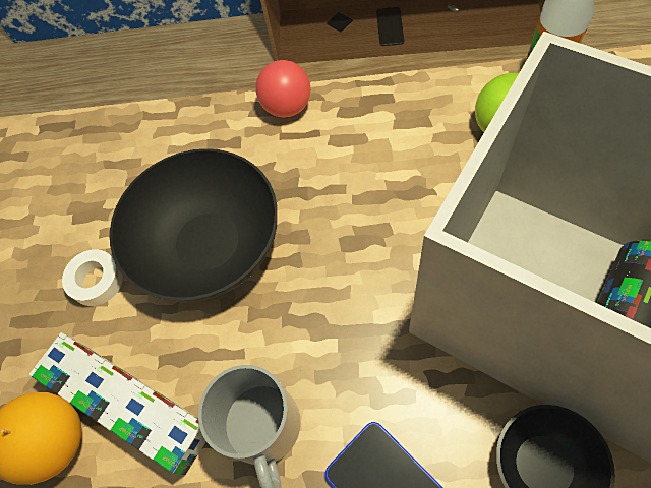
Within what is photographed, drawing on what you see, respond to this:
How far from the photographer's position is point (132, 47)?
5.798 feet

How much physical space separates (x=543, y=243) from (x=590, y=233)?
51 millimetres

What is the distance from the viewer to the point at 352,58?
65.27 inches

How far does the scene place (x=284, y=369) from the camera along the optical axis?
547 millimetres

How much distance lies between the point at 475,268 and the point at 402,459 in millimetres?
228

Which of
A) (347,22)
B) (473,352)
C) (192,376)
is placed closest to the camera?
(473,352)

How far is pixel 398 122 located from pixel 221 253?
266 mm

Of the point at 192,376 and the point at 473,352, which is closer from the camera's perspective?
the point at 473,352

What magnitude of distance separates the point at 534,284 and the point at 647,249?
0.774 feet

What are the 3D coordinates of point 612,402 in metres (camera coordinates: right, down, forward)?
(0.218, 0.120, 0.413)

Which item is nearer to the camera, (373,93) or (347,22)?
(373,93)

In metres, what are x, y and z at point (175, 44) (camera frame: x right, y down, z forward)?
(-0.483, -0.644, 1.755)

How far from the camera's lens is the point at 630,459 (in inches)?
19.04

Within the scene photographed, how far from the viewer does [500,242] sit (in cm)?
58.1

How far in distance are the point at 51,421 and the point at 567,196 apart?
533 mm

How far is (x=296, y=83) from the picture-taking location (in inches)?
24.89

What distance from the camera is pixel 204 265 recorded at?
600 millimetres

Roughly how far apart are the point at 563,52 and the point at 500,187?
0.203 metres

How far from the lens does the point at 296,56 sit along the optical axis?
5.477 feet

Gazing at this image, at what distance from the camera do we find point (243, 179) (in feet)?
2.015

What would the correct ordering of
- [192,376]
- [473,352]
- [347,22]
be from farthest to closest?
[347,22] → [192,376] → [473,352]

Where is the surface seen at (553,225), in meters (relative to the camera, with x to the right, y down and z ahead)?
(0.245, -0.020, 0.584)

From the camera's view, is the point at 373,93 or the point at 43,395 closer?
the point at 43,395
